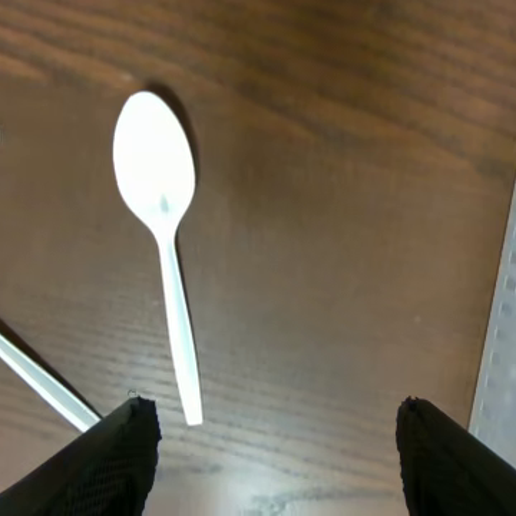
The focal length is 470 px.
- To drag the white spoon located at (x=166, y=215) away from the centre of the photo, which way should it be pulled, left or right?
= left
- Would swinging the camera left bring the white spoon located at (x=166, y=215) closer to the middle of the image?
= yes
